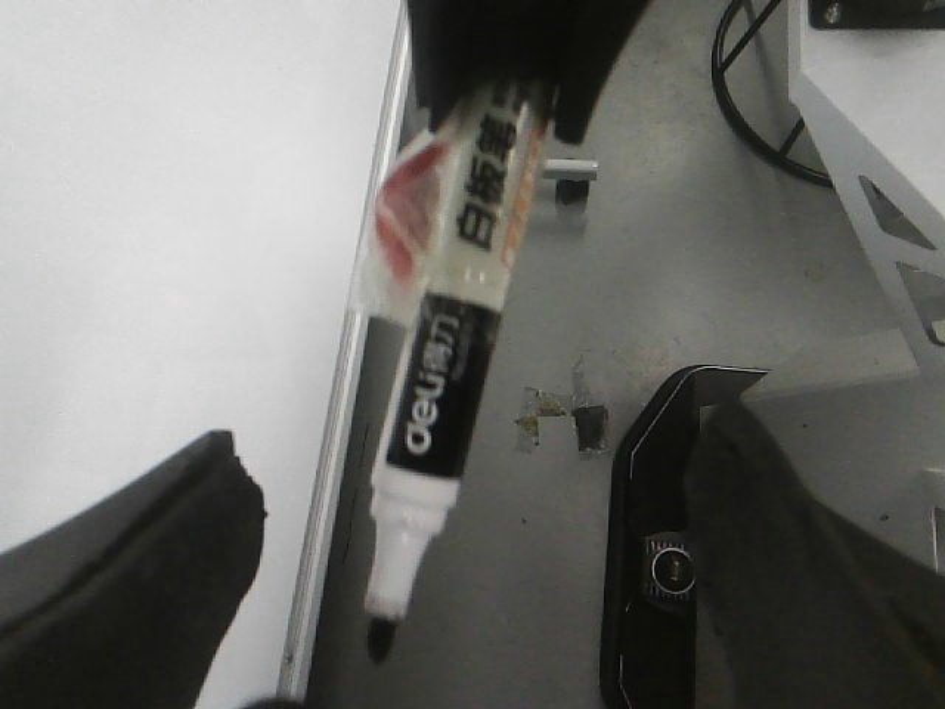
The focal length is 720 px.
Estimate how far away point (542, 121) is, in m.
0.12
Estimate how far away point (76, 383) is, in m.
0.31
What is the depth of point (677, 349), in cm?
112.9
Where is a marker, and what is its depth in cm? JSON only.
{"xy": [496, 126], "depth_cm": 12.1}
